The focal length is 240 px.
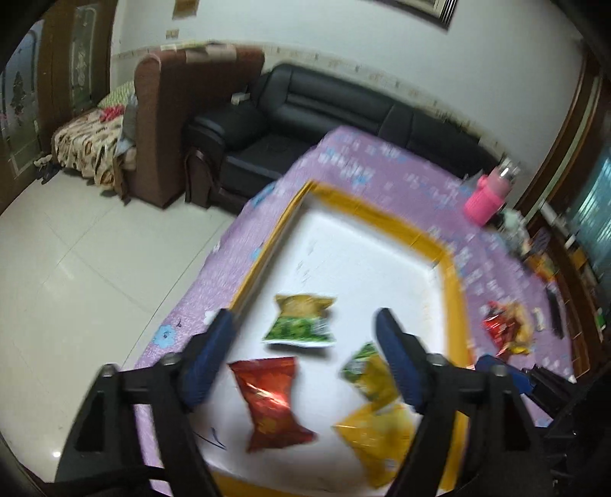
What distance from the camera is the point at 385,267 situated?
280 mm

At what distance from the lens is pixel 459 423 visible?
0.439 feet

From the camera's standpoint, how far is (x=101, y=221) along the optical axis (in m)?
1.037

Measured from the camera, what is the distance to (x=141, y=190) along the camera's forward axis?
1.131 meters

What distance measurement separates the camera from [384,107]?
115.7cm

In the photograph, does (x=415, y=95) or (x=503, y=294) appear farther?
(x=415, y=95)

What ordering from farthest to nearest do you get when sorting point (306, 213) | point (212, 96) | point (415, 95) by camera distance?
point (415, 95) > point (212, 96) > point (306, 213)

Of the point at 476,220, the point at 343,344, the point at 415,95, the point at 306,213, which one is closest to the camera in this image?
the point at 343,344

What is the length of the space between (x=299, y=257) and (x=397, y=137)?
4.316 ft

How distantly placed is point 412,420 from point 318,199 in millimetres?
264

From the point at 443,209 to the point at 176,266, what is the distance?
3.652 ft

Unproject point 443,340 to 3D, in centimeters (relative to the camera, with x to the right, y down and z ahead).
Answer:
(16.5, 10.4, 22.6)

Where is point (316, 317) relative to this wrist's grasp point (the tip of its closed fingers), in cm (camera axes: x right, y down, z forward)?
(1.0, 1.4, 4.2)

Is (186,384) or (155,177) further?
(155,177)

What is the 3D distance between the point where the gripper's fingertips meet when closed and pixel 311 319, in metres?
0.044

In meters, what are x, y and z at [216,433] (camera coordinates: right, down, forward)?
(-0.061, 0.128, 0.121)

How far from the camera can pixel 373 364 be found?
0.545 ft

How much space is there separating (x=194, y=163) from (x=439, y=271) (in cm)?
123.7

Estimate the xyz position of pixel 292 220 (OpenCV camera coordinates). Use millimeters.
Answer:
(-13, -37, 273)

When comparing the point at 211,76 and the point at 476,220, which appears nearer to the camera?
the point at 476,220

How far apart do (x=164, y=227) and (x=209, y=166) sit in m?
0.429

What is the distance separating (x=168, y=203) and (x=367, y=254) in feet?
4.489

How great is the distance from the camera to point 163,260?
1.032 metres

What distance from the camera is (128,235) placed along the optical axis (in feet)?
3.431

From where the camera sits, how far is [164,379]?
2.39 inches

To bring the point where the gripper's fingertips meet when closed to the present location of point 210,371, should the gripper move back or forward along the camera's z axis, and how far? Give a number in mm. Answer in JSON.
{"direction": "back", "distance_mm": 53}

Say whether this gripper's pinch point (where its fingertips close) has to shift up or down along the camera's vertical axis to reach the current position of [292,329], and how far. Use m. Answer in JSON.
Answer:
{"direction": "down", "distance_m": 0.023}
